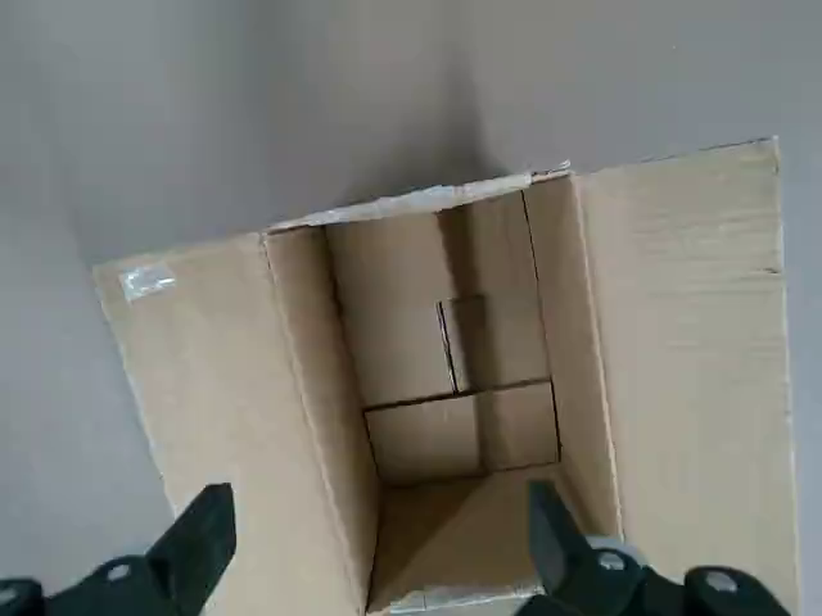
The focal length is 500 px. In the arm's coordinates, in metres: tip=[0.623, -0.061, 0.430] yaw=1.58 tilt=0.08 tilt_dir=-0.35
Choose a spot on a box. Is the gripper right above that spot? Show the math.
Box: at (387, 362)
Where the gripper would land: (416, 287)
Error right in the image ≈ -0.036 m
Error up in the image ≈ -0.089 m
Image right, in the arm's axes = (cos(yaw), sin(yaw)) = (cos(1.58), sin(1.58)) = (-0.009, 1.000)
Image up, in the arm's axes = (-sin(yaw), cos(yaw)) = (-1.000, -0.009)
Move = error right × image right + error up × image up = -0.036 × (-0.009, 1.000) + (-0.089) × (-1.000, -0.009) = (0.089, -0.035) m
Target = tip + move = (0.623, -0.061) + (0.089, -0.035) = (0.712, -0.096) m
Distance to move = √(0.089² + (-0.035)²) = 0.096 m
Lined up (within 0.02 m)? 0.096 ≥ 0.02, so no
